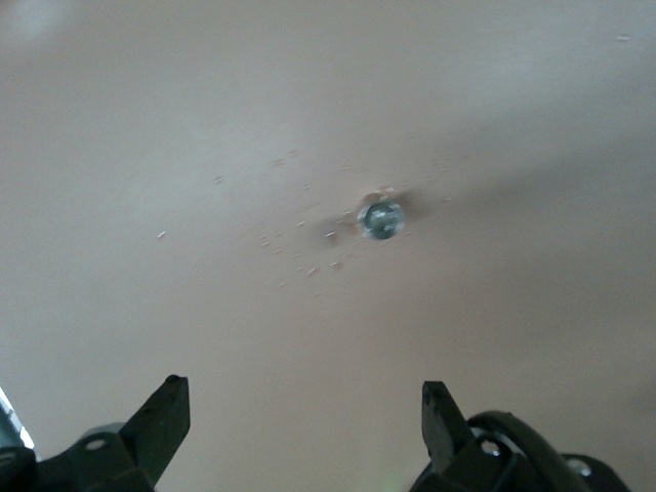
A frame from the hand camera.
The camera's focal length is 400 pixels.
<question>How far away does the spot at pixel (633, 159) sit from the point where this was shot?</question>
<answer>555 millimeters</answer>
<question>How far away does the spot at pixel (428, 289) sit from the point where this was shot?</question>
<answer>612 millimeters</answer>
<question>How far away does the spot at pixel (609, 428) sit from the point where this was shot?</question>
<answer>658 millimeters</answer>
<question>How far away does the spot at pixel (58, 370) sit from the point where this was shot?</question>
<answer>669 millimeters</answer>
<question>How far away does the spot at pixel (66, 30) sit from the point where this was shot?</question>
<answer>541 millimeters</answer>
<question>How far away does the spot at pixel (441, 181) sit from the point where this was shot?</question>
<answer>572 millimeters</answer>
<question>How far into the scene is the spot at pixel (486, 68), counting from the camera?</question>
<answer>533 millimeters</answer>
